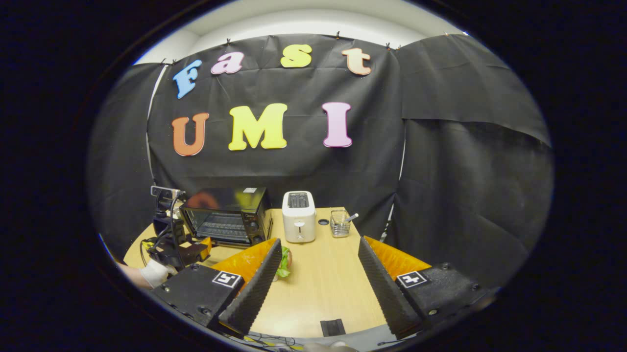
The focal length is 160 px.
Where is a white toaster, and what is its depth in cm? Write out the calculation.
Pixel: (299, 208)
Opposite edges: (282, 216), (315, 216)
Apparent size = 315 − 282 = 33 px
Real size ≈ 11.6 cm
Distance = focal length × real size / apparent size = 160 × 11.6 / 33 = 56.2 cm
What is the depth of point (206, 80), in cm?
64.3
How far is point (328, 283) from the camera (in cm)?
38.6
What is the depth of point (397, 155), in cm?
89.8
